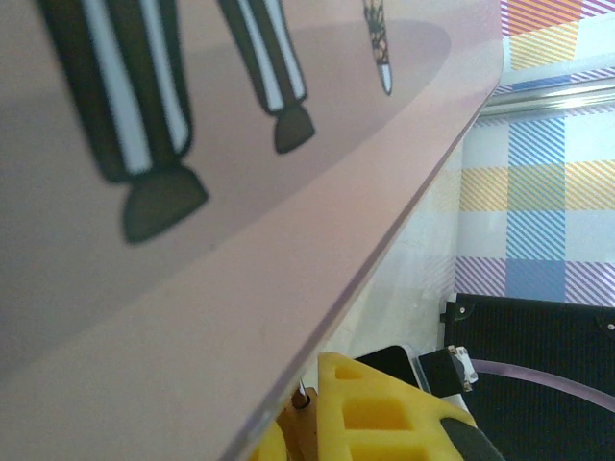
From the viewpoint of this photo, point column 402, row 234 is 364 mm away.
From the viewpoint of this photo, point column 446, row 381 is 191 mm away.
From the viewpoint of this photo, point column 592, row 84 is 639 mm away.
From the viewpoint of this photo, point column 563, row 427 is 422 mm away.
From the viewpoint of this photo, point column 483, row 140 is 736 mm away.
